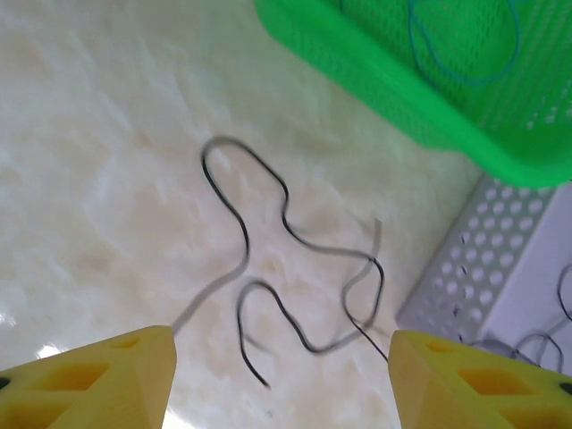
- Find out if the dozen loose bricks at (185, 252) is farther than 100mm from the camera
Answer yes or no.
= dozen loose bricks not visible
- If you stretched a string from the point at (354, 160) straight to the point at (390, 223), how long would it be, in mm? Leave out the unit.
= 60
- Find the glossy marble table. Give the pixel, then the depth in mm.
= (90, 134), 216mm
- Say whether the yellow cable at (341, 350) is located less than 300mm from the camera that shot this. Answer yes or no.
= not in the image
